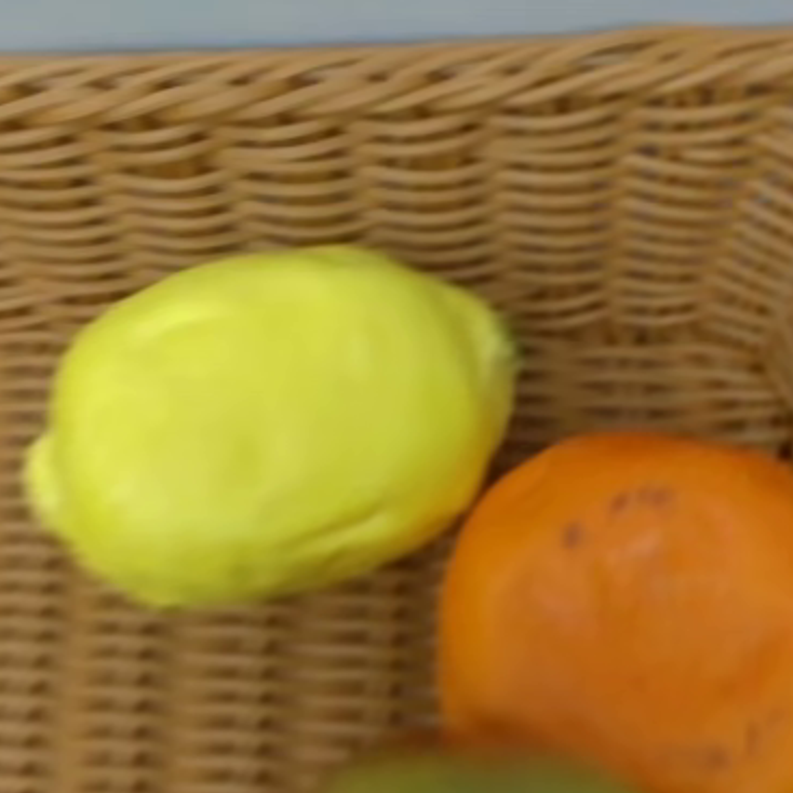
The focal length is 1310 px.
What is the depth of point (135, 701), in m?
0.260
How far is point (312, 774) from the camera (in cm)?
25.3
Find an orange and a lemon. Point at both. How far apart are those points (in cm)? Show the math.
Orange: pixel (660, 606), depth: about 19.5 cm
Lemon: pixel (271, 422), depth: about 21.0 cm
Offset across the image: about 6.4 cm
Depth offset = 21.0 - 19.5 = 1.5 cm
Total distance = sqrt(offset across the image^2 + depth offset^2) = sqrt(6.4^2 + 1.5^2) = 6.6 cm
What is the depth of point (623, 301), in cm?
25.9
